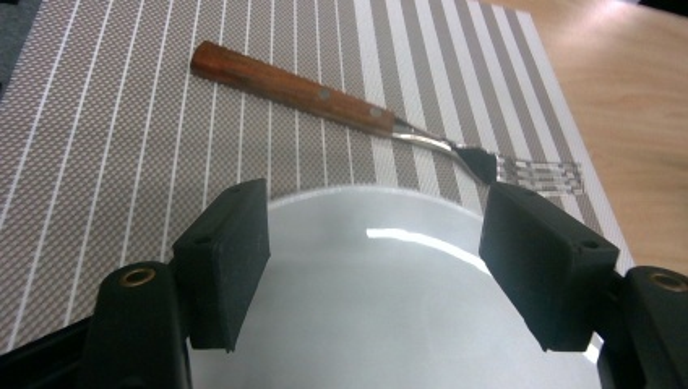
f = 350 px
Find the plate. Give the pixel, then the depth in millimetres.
column 390, row 299, 144 millimetres
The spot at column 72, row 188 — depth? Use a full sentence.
The depth of the spot at column 72, row 188 is 132 millimetres.
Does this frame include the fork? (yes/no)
Yes.
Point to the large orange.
There isn't a large orange in this view.
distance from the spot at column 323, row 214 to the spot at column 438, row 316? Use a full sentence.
The segment joining the spot at column 323, row 214 and the spot at column 438, row 316 has a length of 65 millimetres.
